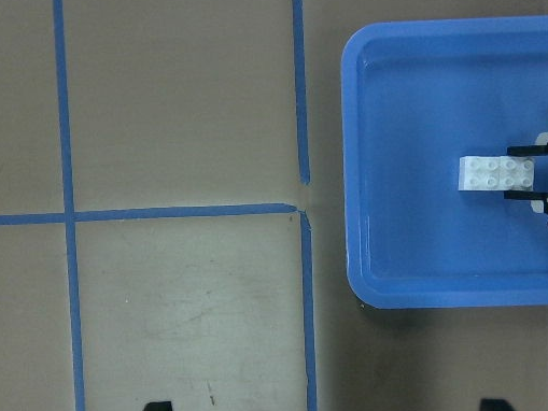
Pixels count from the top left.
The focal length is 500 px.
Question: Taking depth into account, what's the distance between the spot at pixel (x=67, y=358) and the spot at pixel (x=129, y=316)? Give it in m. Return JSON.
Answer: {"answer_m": 0.081}

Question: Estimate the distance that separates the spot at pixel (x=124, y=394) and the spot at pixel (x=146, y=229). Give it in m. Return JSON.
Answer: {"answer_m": 0.174}

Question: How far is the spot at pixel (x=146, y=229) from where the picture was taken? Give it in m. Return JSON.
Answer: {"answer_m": 0.514}

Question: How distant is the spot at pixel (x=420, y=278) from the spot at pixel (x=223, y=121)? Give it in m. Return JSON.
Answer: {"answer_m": 0.253}

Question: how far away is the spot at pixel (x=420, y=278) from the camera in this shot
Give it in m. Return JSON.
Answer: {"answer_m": 0.491}

